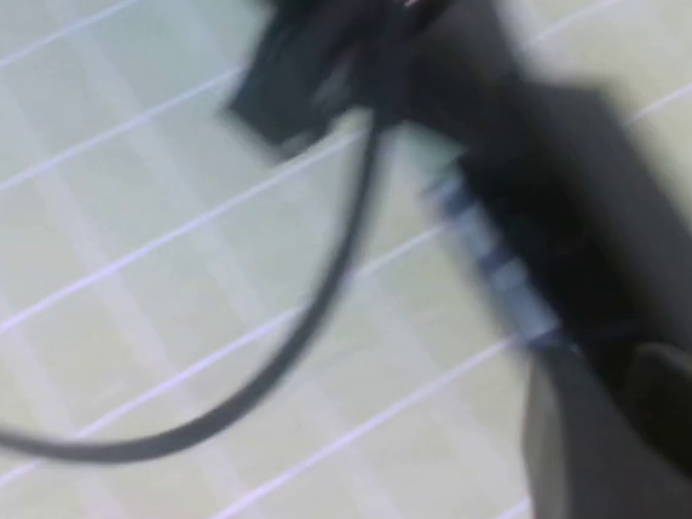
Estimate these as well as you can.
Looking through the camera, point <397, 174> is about 28.1 centimeters away.
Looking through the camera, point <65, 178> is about 28.2 centimeters away.
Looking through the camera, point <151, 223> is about 27.5 centimeters away.
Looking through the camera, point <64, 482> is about 25.0 centimeters away.
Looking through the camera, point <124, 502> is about 24.8 centimeters away.
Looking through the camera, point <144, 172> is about 28.2 centimeters away.
